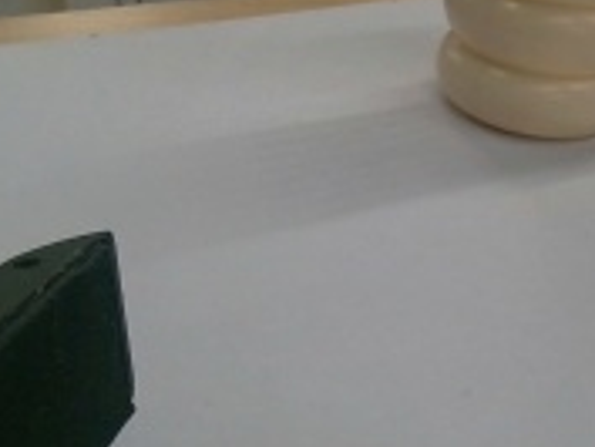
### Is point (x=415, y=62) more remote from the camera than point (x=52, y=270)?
Yep.

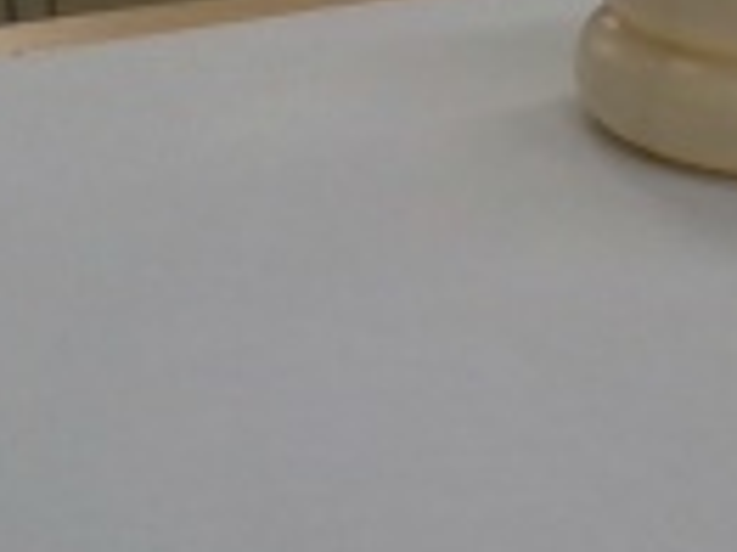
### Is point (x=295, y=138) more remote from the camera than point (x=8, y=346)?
Yep.

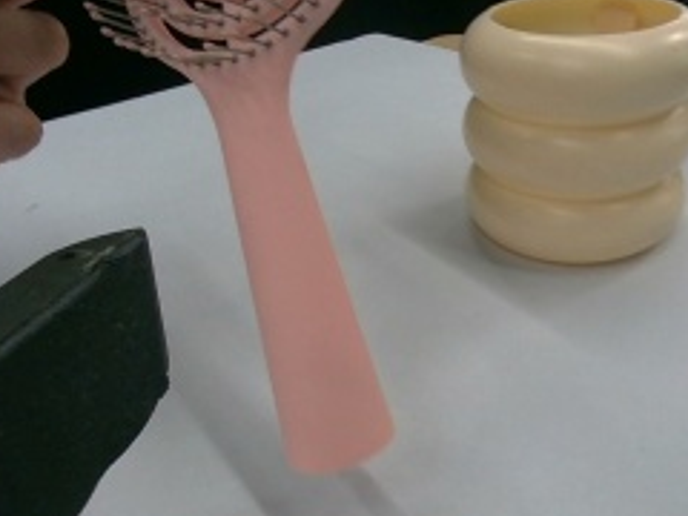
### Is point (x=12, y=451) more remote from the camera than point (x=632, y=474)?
Nope.

